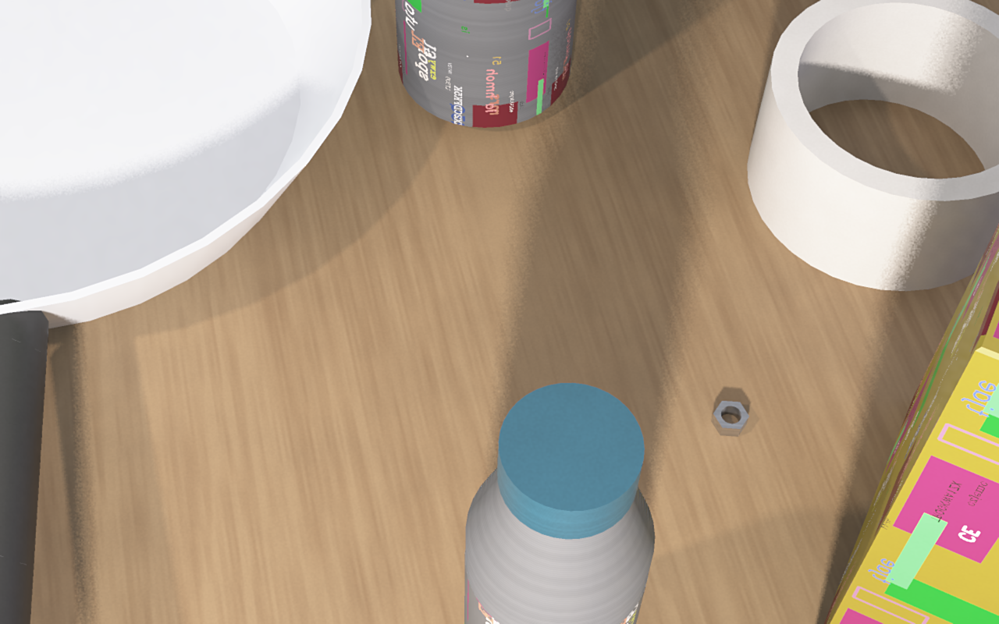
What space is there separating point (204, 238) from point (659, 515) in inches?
6.25

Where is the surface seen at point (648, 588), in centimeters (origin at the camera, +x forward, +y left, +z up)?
(43.4, -4.3, -8.0)

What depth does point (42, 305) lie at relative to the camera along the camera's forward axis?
1.411ft

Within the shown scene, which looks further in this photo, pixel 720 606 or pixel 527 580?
pixel 720 606

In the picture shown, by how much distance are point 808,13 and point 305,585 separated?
24.8 cm

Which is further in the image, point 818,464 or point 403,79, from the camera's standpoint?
point 403,79

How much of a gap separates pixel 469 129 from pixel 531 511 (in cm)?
25.0

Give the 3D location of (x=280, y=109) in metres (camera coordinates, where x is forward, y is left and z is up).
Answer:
(0.528, 0.077, 0.071)

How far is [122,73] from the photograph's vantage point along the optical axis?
21.09 inches

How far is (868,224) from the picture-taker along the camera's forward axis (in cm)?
47.1

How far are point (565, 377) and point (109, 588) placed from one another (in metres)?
0.15

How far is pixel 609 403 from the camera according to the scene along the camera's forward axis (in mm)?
313

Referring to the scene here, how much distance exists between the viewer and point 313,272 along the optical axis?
494 mm

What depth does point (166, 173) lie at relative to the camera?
0.51 meters

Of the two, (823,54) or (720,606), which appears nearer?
(720,606)

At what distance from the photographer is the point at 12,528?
0.38 metres

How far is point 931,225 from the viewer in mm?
466
